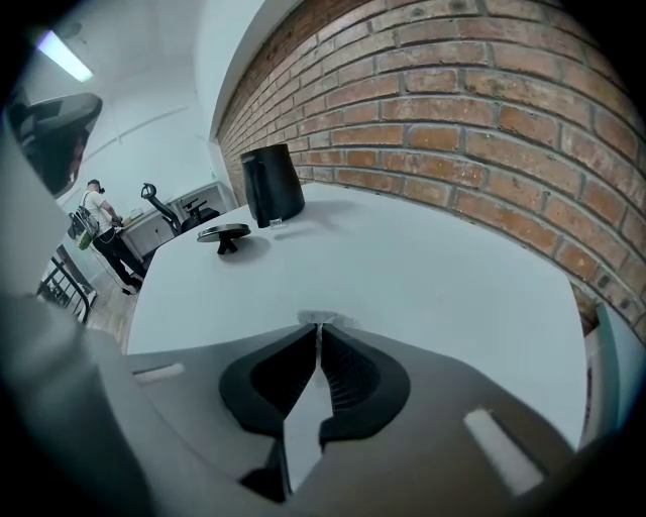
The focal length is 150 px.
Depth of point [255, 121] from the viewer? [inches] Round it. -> 28 in.
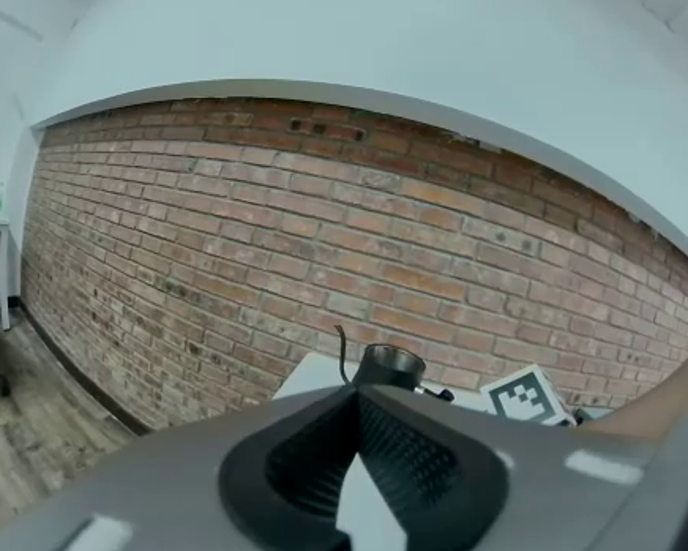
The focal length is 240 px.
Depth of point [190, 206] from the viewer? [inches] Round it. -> 27 in.
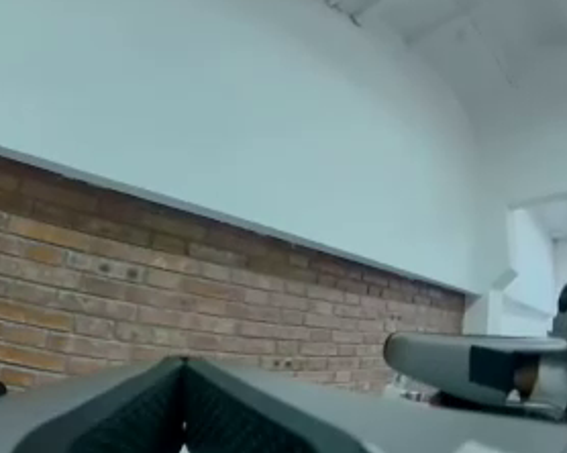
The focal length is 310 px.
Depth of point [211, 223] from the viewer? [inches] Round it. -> 40 in.
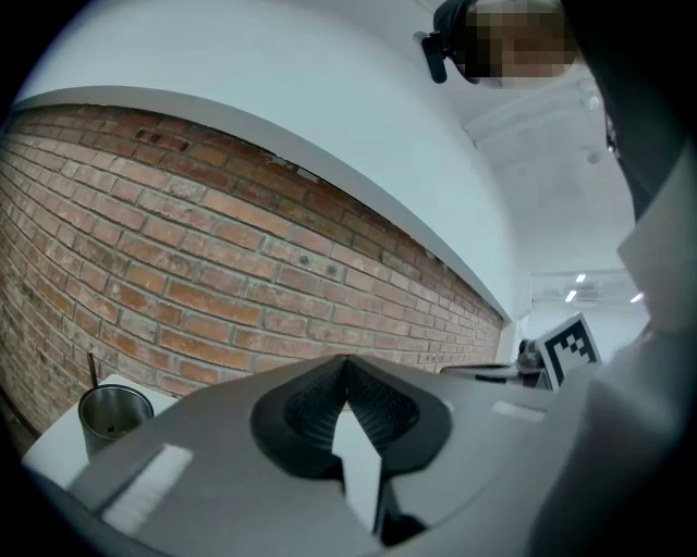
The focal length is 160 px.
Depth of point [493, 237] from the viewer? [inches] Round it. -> 39 in.
